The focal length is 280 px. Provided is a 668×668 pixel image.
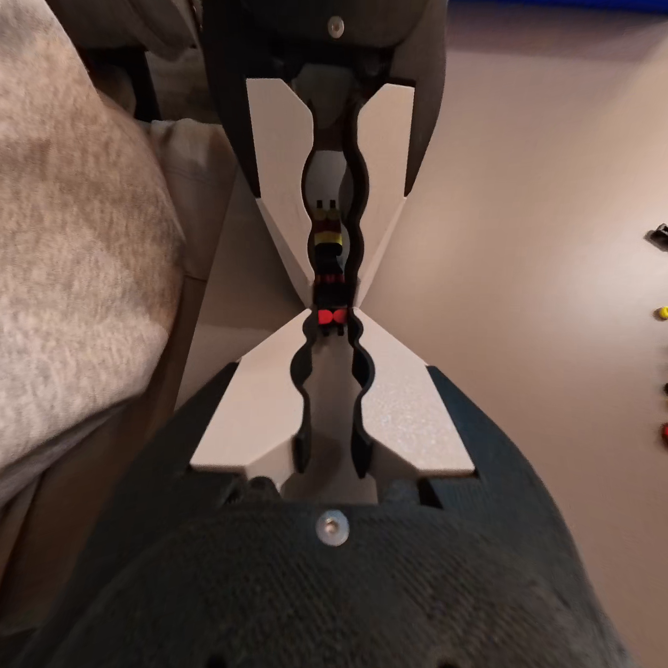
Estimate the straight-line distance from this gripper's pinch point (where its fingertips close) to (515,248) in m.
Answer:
0.130

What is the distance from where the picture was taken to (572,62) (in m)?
0.246

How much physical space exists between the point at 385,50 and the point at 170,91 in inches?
11.03

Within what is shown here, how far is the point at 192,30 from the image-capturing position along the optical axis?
0.191 m

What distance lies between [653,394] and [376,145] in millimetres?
201

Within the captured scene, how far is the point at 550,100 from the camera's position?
0.754ft

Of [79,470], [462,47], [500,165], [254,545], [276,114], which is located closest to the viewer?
[254,545]

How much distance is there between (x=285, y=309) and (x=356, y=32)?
119 mm

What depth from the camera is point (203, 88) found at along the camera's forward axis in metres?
0.261

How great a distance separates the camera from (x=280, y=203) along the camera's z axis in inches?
4.84

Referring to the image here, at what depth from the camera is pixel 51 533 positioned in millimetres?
144

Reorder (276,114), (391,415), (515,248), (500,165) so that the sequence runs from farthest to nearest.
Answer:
1. (500,165)
2. (515,248)
3. (276,114)
4. (391,415)

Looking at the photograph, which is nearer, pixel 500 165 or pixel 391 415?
pixel 391 415

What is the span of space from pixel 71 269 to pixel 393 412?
0.154 m

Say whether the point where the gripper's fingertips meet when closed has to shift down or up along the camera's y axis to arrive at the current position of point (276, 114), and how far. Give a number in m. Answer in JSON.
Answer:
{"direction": "up", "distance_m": 0.071}

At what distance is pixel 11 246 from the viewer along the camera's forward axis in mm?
114

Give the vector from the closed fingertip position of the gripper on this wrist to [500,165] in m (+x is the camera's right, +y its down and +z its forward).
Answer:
(0.123, -0.109, 0.053)

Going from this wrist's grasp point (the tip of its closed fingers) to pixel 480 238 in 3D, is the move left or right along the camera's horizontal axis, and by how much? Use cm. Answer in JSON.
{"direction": "right", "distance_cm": 9.7}

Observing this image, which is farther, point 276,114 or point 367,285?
point 367,285

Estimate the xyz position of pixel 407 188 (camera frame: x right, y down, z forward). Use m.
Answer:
(0.034, -0.068, 0.131)

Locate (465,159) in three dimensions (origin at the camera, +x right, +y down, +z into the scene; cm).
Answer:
(9.7, -12.8, 20.6)

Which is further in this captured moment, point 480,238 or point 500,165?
point 500,165

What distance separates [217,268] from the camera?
170 millimetres

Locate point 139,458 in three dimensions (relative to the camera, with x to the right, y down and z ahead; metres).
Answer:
(-0.045, 0.029, 0.065)

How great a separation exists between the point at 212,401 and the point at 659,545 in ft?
0.702

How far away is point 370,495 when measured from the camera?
0.446 ft

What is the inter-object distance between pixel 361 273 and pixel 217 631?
0.131m
